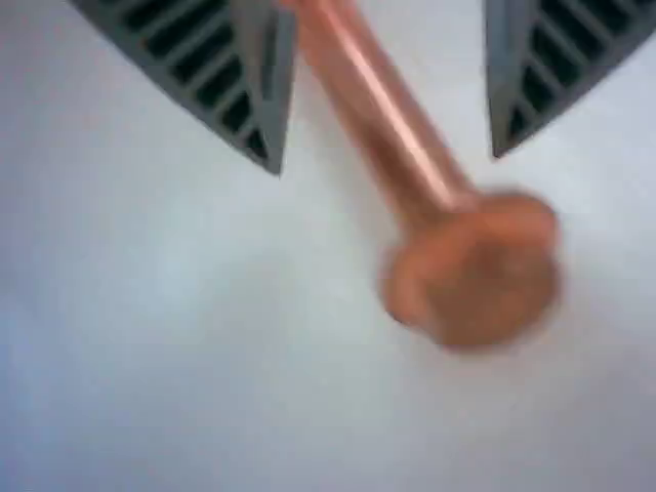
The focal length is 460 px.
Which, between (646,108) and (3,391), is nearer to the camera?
(646,108)

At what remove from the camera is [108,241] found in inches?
5.74

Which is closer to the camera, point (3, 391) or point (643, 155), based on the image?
point (643, 155)

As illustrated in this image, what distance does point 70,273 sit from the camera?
0.497 feet

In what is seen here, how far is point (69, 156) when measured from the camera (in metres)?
0.135

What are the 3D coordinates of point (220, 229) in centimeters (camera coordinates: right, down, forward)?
(-3.3, -0.5, 14.2)

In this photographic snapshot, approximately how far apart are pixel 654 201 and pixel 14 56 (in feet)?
0.592

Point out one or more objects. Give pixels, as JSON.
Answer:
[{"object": "bolt", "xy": [410, 174]}]

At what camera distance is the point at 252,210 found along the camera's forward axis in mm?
140

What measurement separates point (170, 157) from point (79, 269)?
51 mm

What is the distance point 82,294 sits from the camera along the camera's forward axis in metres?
0.155

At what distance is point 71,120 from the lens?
13.0 centimetres

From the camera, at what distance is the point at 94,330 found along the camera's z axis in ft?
0.526

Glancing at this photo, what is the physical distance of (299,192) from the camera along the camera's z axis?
0.136m

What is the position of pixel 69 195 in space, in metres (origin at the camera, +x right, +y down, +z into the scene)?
(-0.078, -0.015, 0.140)

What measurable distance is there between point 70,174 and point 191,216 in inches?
1.44

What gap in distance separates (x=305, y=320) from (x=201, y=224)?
4.6 centimetres
